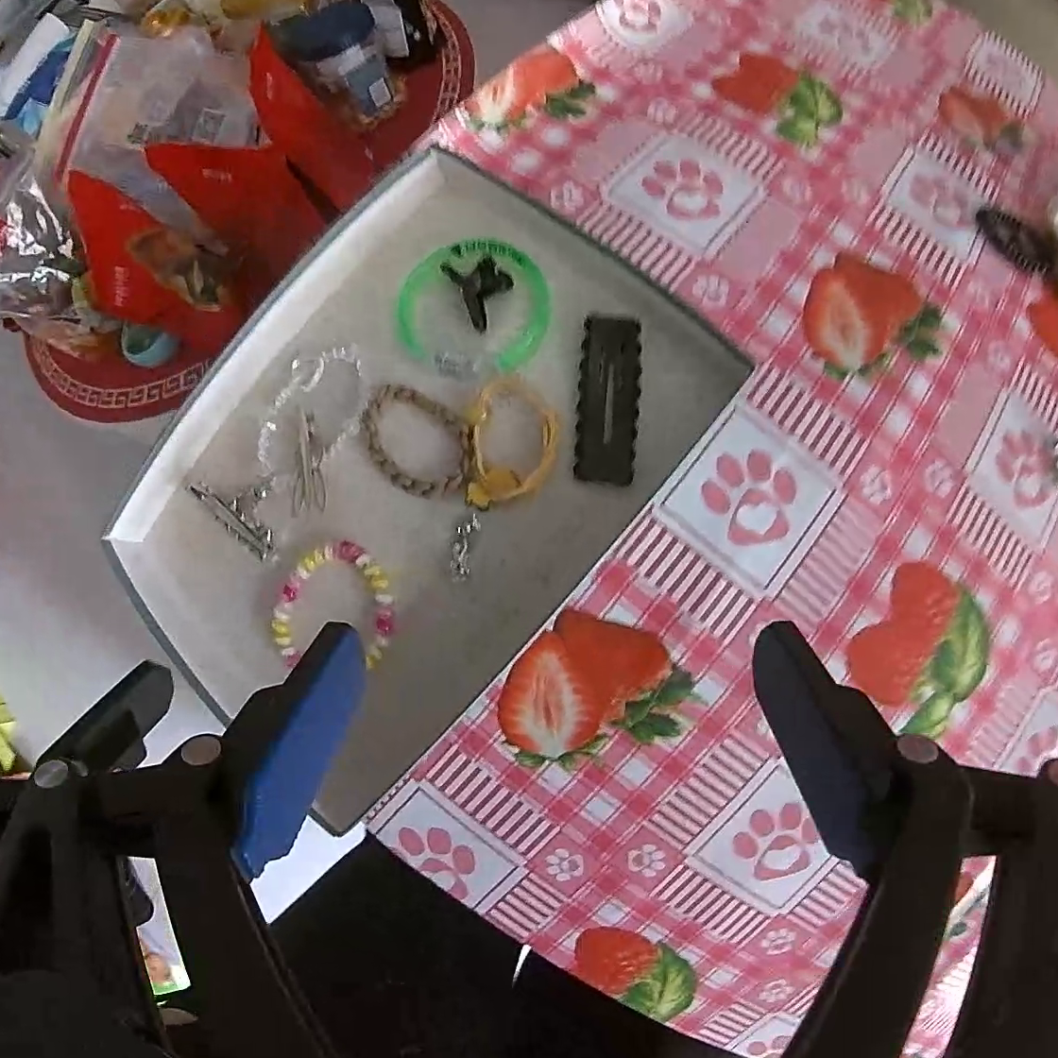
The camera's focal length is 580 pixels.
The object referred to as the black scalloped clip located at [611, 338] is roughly 79 mm long.
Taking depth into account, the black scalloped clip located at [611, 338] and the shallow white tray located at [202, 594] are 258 mm apart.
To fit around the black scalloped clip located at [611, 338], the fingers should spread 28 mm.
